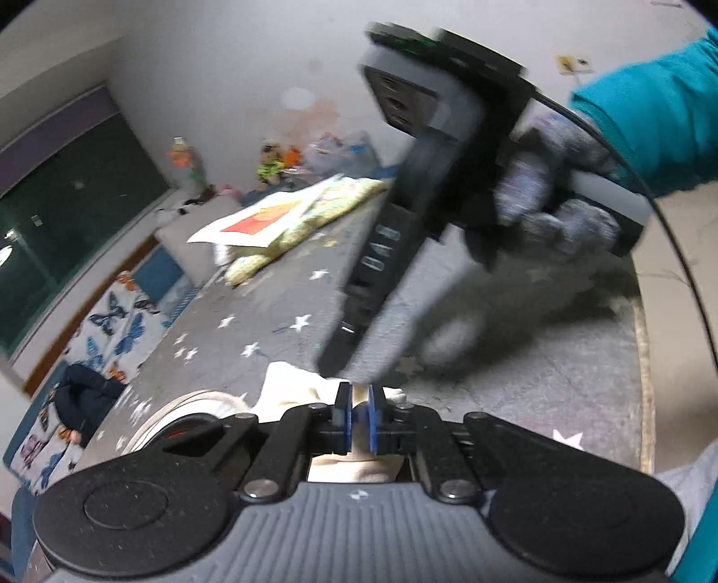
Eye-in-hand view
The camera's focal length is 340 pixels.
From the camera, how far is pixel x=263, y=300?
16.5 inches.
From the camera, how far is pixel x=451, y=322?
9.1 inches.
From the camera, how far is pixel x=550, y=181?
5.1 inches.
